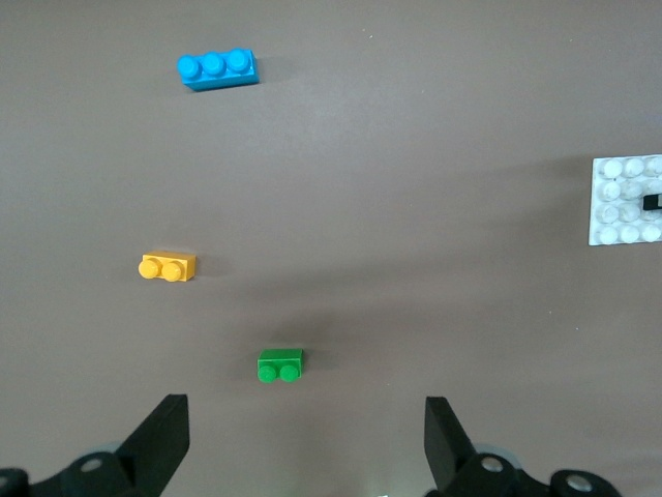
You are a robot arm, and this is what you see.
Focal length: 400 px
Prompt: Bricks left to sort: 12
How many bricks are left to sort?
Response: 12 bricks

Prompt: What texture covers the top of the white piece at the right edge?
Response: Rows of round studs

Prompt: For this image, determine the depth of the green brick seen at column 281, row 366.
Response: 587 millimetres

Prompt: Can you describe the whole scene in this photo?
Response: A few toy building bricks in blue, yellow and green lie spread out on a plain surface. A white studded piece with a small black part on it sits at the right edge. Two black gripper fingers reach in from the bottom.

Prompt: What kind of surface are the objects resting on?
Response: A plain, smooth grey-brown surface

